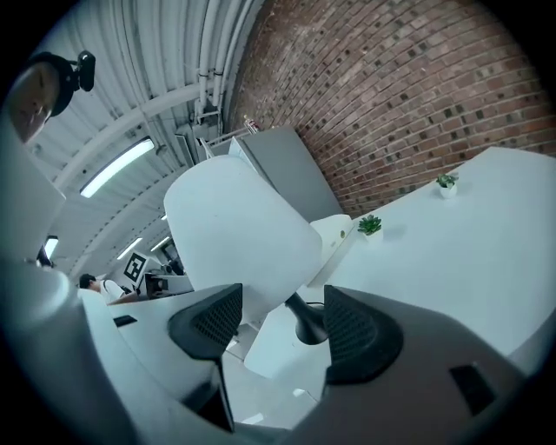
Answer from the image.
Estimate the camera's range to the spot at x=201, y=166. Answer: 13.0 cm
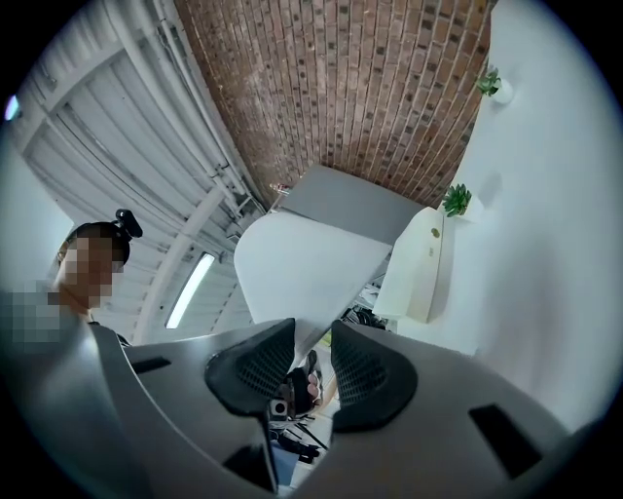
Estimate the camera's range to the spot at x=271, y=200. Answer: 229.4 cm
